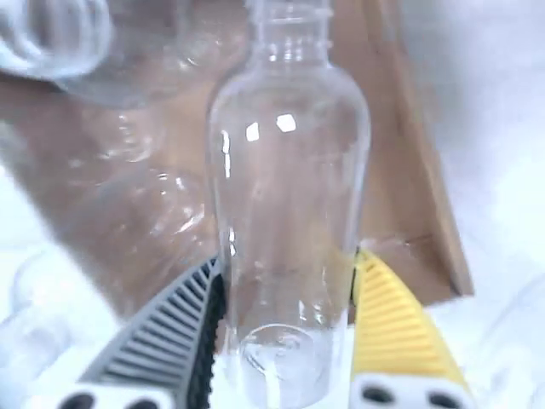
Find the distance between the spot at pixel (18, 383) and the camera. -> 28.4 cm
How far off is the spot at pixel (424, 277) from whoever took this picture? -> 16.8 cm
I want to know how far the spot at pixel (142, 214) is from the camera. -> 20.2 cm
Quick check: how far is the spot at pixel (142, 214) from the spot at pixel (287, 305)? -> 11.5 cm
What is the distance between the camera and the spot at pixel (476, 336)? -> 21.1 cm
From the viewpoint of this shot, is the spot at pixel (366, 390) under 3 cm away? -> no
